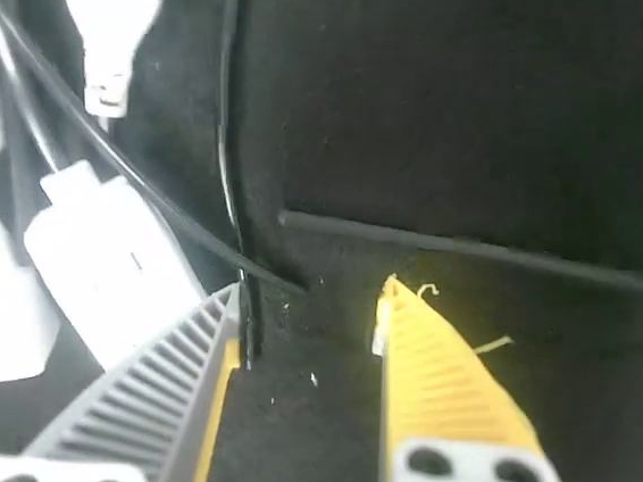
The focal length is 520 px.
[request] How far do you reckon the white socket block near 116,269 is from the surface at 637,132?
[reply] It's about 14.8 centimetres.
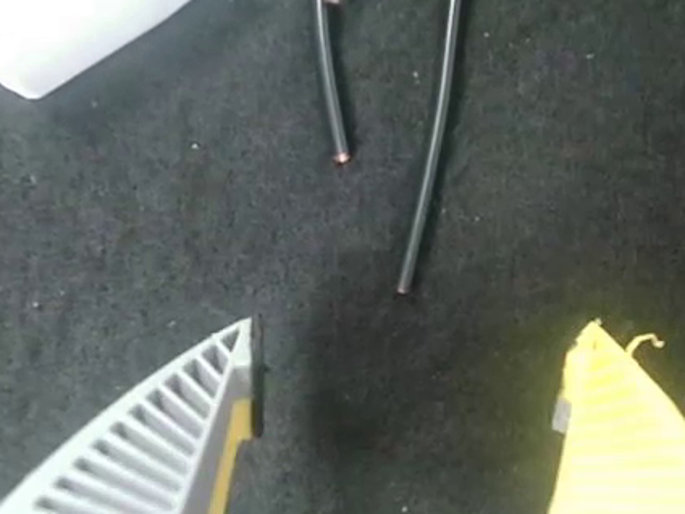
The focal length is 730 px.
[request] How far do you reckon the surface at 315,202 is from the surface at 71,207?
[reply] It's about 5.0 centimetres.
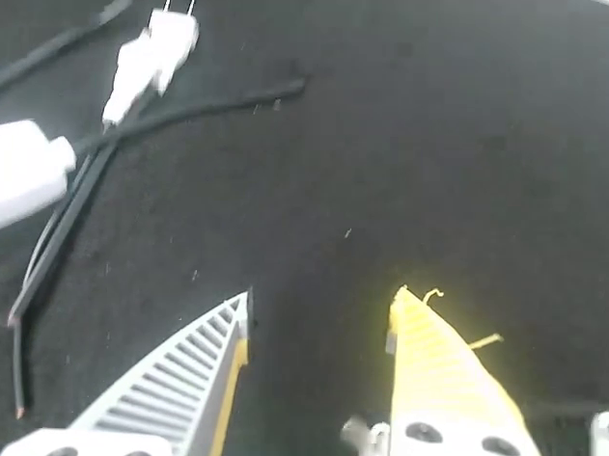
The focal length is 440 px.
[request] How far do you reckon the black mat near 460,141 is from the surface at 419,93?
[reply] It's about 4.2 centimetres.
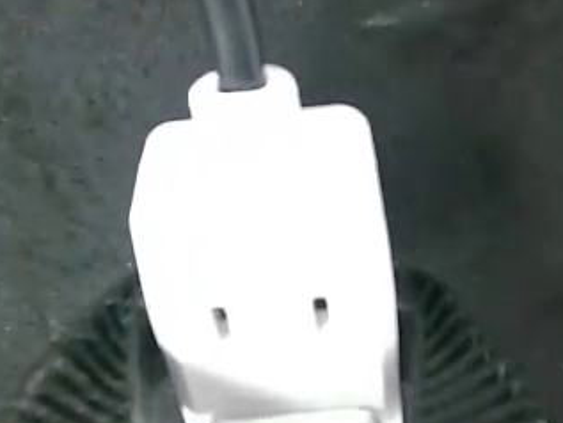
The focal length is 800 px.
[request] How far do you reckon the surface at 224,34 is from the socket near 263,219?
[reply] It's about 2.3 centimetres.
